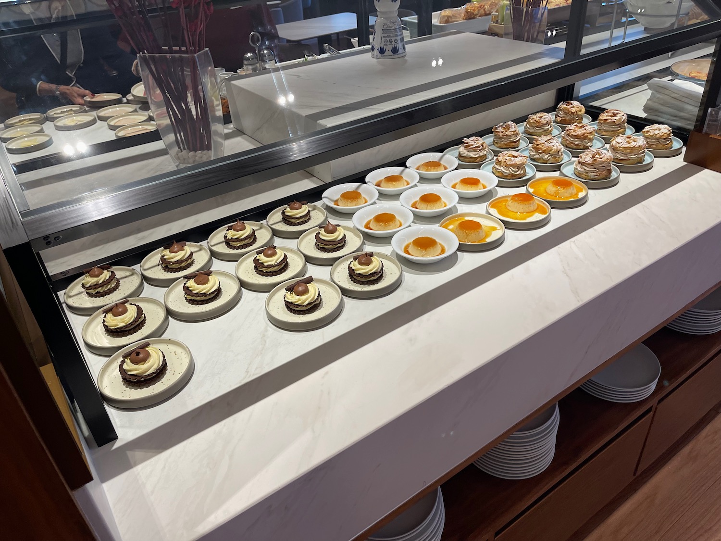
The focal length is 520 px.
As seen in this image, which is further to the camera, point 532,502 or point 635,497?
point 635,497

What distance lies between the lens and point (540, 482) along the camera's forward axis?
1.40 m

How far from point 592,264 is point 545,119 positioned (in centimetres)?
82

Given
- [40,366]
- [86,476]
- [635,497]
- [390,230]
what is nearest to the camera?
[86,476]

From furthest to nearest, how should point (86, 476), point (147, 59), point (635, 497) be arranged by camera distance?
point (635, 497) > point (147, 59) > point (86, 476)

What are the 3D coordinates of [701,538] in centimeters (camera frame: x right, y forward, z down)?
(109, 166, 86)

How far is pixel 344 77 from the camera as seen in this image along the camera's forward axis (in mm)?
1458

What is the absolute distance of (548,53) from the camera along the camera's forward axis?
151 centimetres

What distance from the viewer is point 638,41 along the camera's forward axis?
1.48 metres

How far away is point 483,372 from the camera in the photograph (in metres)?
1.10

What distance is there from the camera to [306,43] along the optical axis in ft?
4.71

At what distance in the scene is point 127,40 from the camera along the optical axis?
98 cm

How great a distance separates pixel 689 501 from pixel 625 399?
0.52 meters

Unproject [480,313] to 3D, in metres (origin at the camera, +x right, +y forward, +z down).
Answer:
(0.29, 1.23, 0.10)

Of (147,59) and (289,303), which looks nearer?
(147,59)

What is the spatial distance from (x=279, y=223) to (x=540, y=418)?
940mm

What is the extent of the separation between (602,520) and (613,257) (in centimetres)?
93

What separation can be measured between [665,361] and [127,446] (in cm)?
170

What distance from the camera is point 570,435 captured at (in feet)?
5.03

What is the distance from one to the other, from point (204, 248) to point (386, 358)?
2.10 ft

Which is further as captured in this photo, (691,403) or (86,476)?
(691,403)

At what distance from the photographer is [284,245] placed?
4.82ft

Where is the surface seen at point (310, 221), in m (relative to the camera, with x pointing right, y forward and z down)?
(-0.15, 1.54, -0.14)
